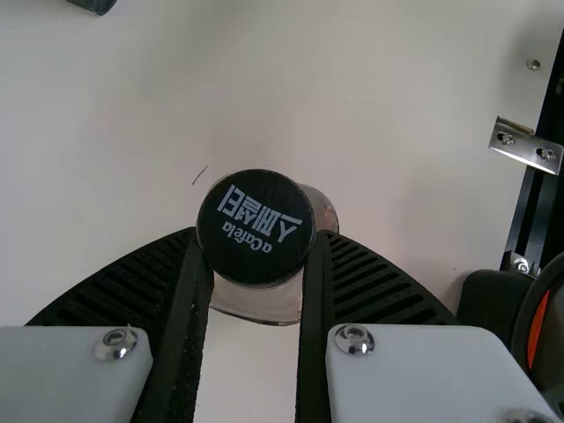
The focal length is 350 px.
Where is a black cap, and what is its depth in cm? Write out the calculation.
Pixel: (256, 225)
Opposite edges: (204, 201), (308, 253)
Span in pixels = √((308 - 204)² + (253 - 201)²) = 116 px
Actual span ≈ 3.7 cm
Distance = focal length · actual span / span in pixels = 350 · 3.7 / 116 = 11.2 cm
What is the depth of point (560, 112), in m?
0.349
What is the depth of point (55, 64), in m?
0.346
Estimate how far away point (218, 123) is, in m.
0.332
